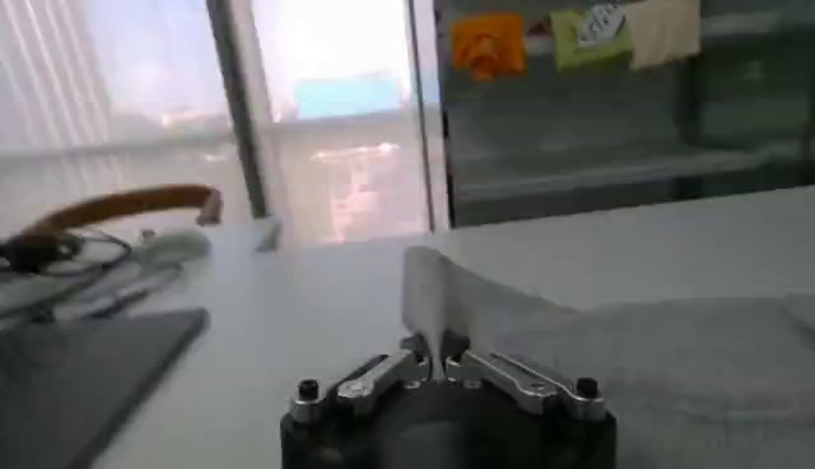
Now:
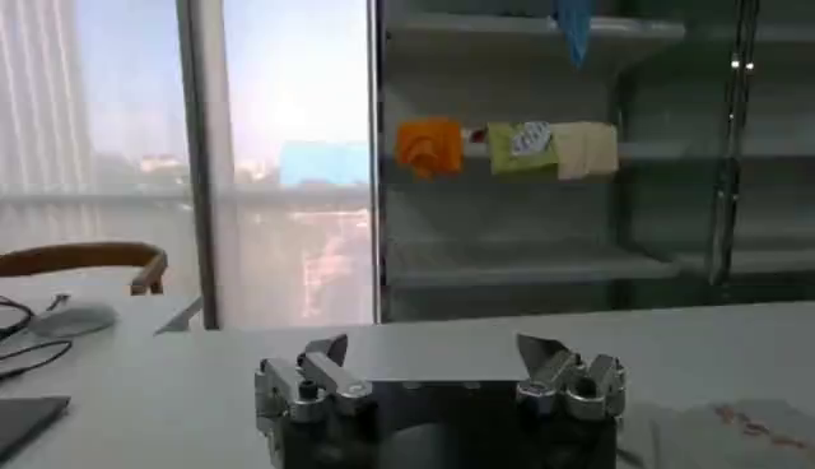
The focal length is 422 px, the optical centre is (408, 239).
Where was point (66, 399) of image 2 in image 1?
[202, 312]
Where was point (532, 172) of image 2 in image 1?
[602, 65]
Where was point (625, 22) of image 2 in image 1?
out of view
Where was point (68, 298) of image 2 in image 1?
[153, 234]
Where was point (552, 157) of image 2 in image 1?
[624, 44]
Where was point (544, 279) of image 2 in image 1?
[616, 182]
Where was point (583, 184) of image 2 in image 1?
[648, 78]
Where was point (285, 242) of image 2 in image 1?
[333, 172]
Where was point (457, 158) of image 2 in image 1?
[519, 56]
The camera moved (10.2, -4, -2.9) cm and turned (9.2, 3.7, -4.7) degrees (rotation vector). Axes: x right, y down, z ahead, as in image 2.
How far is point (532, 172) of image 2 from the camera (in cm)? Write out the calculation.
Match in image 1: (602, 65)
Lens distortion: small
Corrected for the turn = (602, 65) rotated by (-9.2, -3.7, 4.7) degrees = (572, 157)
Disparity in x = 572 - 532 = 40 px
Pixels from centre = 572 - 408 = 164 px
Depth = (focal length × move right - pixels from centre × move ahead) / disparity = (422 × 10.2 - 164 × (-2.9)) / 40 = (4304.4 - (-475.6)) / 40 = 4780 / 40 = 119.5 cm
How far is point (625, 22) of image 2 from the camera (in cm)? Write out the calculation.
Match in image 1: out of view, so can't triangulate
Estimated depth ≈ 126.6 cm
